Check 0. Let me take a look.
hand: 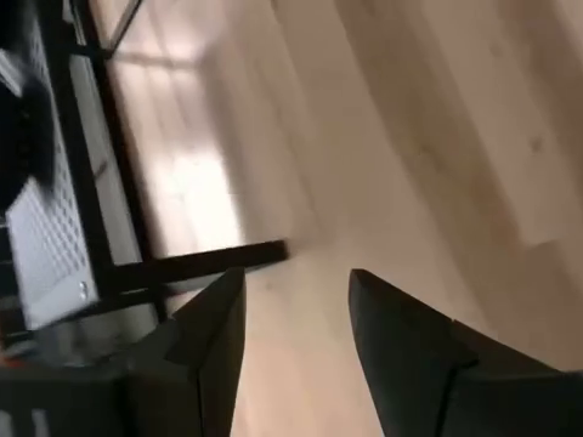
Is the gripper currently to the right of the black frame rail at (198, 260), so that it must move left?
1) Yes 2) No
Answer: 1)
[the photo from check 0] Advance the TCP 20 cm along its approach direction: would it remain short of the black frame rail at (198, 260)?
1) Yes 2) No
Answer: 2)
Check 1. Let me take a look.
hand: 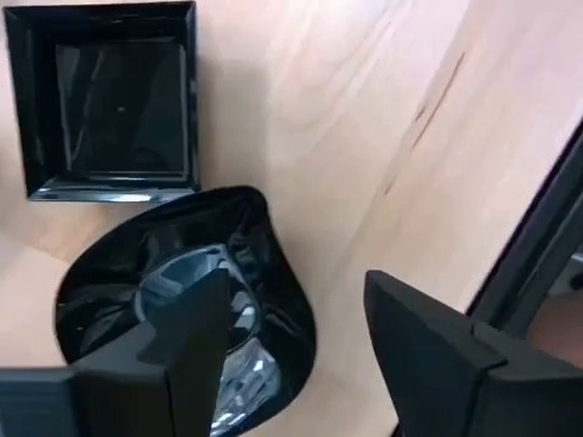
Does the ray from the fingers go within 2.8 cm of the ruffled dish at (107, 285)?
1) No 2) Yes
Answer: 1)
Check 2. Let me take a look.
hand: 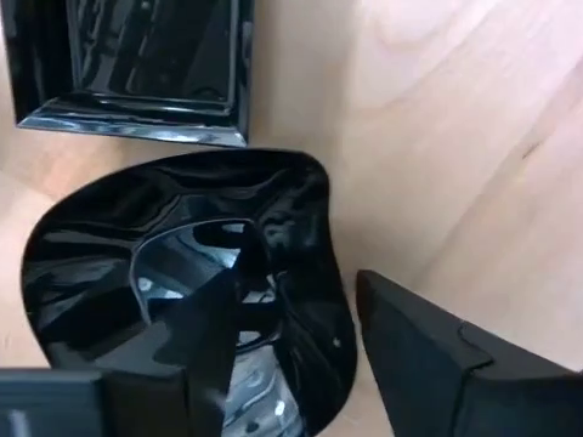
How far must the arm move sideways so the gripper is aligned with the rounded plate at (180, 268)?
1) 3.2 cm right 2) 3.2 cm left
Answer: 2)
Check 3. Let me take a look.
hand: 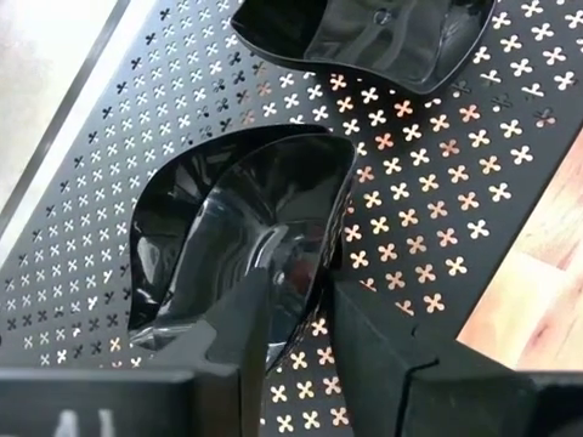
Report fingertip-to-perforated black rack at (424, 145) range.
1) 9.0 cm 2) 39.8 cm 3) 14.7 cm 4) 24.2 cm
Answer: 1)
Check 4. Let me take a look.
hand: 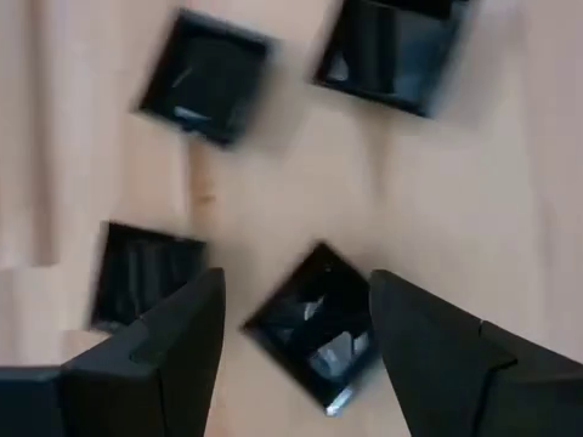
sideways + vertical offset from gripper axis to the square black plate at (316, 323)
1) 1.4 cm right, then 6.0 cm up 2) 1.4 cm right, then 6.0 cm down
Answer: 2)
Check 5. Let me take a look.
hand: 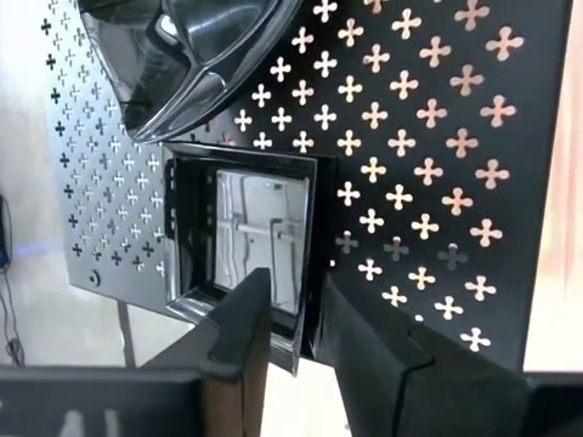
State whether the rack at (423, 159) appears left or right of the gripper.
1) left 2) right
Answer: 2)
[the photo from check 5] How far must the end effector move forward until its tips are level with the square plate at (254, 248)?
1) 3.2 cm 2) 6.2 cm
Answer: 1)
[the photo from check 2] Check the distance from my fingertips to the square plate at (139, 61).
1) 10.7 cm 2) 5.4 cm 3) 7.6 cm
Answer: 3)
